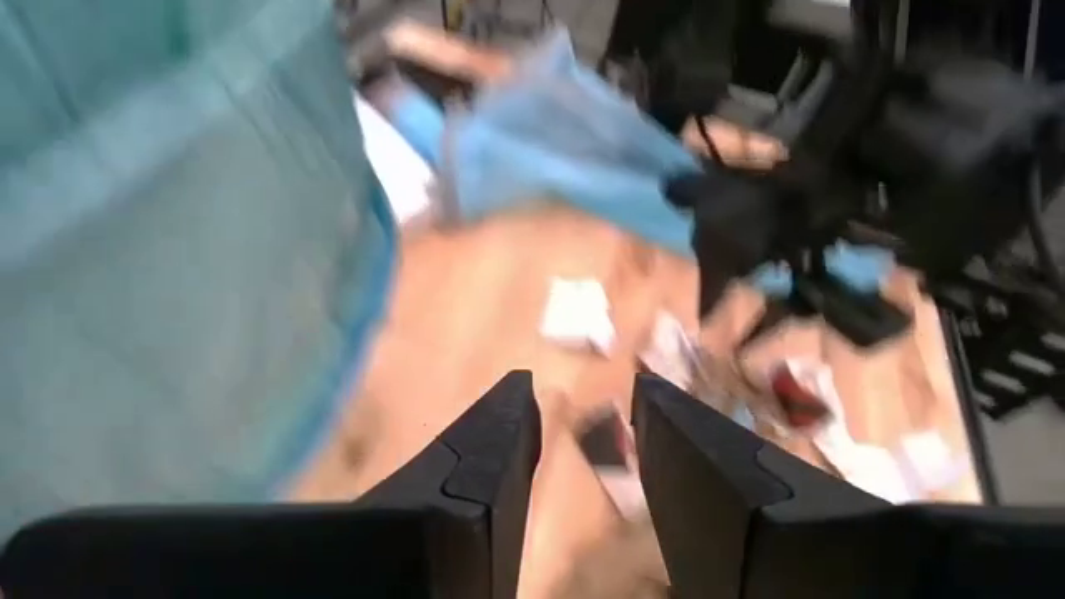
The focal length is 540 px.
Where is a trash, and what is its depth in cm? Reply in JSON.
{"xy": [574, 325], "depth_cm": 50.1}
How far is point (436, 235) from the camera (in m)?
0.549
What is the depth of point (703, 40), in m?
0.527
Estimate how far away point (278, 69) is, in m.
0.209
